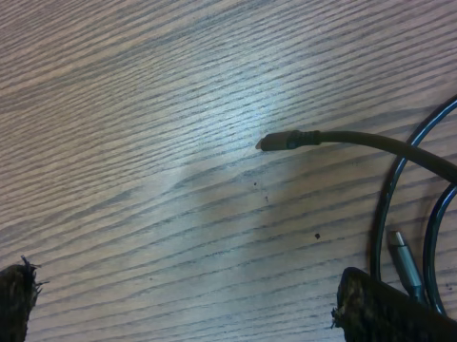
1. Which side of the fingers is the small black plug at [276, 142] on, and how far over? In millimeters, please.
I'd say 50 millimeters right.
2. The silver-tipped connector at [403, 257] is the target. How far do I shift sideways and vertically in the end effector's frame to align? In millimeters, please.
Shift 113 millimeters right and 39 millimeters down.
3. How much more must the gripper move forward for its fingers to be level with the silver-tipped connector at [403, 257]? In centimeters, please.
5.7 centimeters or so.
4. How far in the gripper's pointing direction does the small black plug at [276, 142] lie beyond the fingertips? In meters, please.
Approximately 0.099 meters.
